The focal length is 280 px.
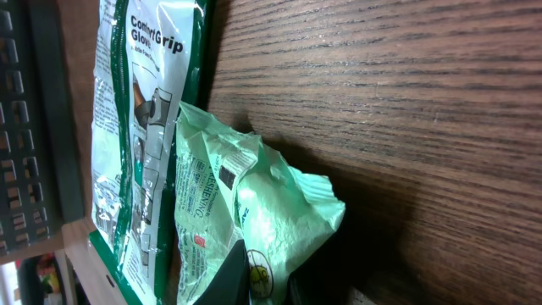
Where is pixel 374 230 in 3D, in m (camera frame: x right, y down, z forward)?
(0.031, 0.023, 0.081)

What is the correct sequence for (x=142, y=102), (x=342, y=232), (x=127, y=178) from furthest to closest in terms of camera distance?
(x=127, y=178), (x=142, y=102), (x=342, y=232)

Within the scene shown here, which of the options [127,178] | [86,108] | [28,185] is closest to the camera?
[127,178]

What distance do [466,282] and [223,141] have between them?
0.264 feet

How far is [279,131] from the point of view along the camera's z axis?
0.335 feet

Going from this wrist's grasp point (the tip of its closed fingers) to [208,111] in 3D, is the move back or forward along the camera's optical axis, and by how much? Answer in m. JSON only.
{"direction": "forward", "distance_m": 0.039}

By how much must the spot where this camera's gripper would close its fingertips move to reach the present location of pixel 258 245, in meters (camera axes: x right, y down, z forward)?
(-0.002, -0.010, -0.020)

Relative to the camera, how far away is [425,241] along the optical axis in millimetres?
71

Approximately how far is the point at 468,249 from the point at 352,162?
0.035 m

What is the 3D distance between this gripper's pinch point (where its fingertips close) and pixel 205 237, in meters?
0.027

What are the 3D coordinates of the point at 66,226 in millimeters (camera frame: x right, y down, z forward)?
(-451, 167, 608)

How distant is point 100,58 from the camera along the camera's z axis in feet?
0.649

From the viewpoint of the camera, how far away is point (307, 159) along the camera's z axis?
9.5cm

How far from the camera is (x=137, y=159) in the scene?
0.185 meters

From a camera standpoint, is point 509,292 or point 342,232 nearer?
point 509,292

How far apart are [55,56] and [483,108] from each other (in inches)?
18.19

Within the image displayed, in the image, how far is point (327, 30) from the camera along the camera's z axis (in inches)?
3.23

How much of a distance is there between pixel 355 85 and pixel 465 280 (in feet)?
0.185

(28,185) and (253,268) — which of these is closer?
(253,268)

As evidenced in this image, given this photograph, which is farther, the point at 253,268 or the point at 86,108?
the point at 86,108

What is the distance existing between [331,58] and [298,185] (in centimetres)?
4.0

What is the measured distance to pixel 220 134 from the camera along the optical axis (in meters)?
0.103

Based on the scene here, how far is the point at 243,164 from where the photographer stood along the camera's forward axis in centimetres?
8.7

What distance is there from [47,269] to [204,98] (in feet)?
7.051

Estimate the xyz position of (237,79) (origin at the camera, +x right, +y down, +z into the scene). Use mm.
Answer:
(-13, -30, 115)

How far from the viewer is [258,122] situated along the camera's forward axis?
0.359 ft

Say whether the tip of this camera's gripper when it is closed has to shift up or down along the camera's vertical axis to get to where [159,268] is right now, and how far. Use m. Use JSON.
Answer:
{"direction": "down", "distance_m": 0.042}
